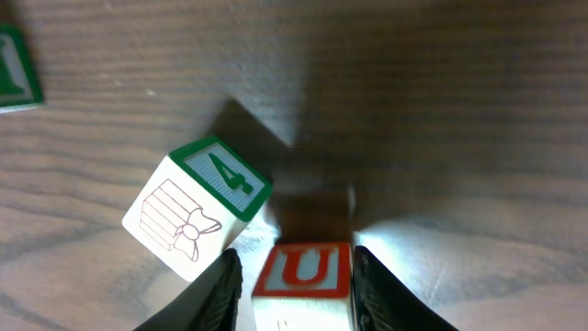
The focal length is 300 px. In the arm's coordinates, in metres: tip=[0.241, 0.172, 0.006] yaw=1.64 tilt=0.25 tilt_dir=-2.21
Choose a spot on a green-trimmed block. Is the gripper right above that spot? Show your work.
Green-trimmed block: at (21, 96)
Going straight down, the gripper lands at: (290, 273)
Offset right in the picture ~ -0.105 m
Offset up in the picture ~ 0.054 m
Picture right, in the arm's axes = (cos(yaw), sin(yaw)) = (cos(1.64), sin(1.64)) = (-0.069, 0.998)
Picture up, in the arm's axes = (-sin(yaw), cos(yaw)) = (-0.998, -0.069)
Move = offset right * picture right + offset up * picture up = -0.105 * (-0.069, 0.998) + 0.054 * (-0.998, -0.069) = (-0.047, -0.109) m
Target = tip + move = (0.241, 0.172) + (-0.047, -0.109) = (0.194, 0.063) m
Length of the move = sqrt((-0.047)**2 + (-0.109)**2) = 0.119 m
Lined up (within 0.02 m)? 0.119 >= 0.02, so no
